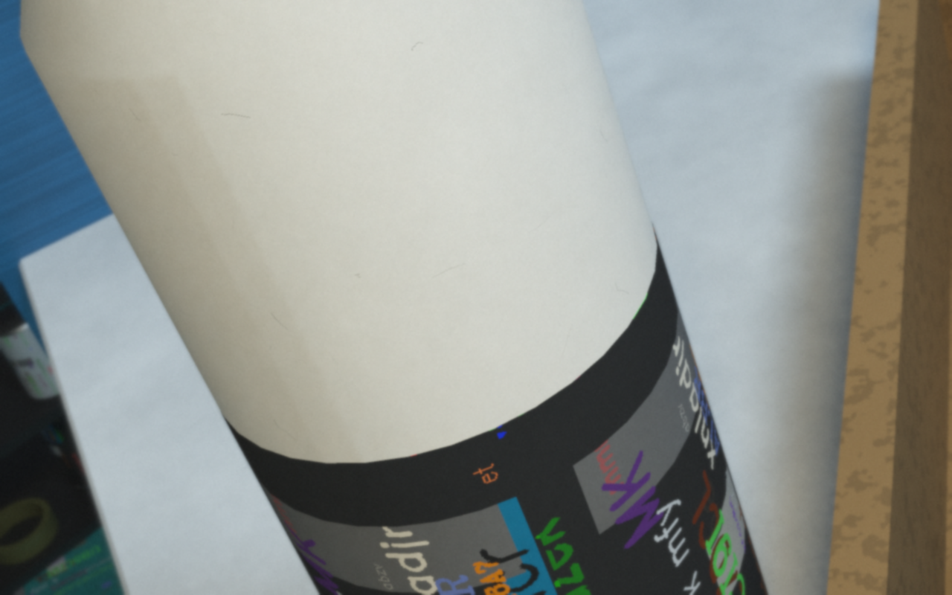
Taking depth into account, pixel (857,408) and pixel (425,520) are 126 mm apart.
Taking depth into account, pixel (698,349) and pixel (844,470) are 169 mm apart.
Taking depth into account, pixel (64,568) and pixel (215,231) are 1904 mm apart.
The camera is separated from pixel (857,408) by 364 mm.
